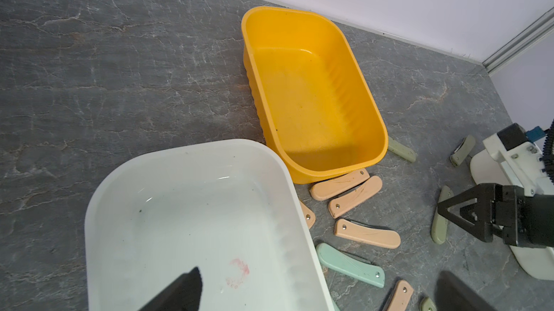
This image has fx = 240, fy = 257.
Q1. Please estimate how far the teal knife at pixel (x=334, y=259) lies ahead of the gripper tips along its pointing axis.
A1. 14.3 cm

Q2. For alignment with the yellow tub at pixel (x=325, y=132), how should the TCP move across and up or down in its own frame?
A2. 2.3 cm to the right and 5.6 cm down

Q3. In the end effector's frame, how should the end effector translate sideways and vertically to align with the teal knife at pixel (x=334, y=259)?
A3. 3.0 cm to the right and 15.5 cm down

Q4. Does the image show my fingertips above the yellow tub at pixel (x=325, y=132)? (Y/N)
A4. N

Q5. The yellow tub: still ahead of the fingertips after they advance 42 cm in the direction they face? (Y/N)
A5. N

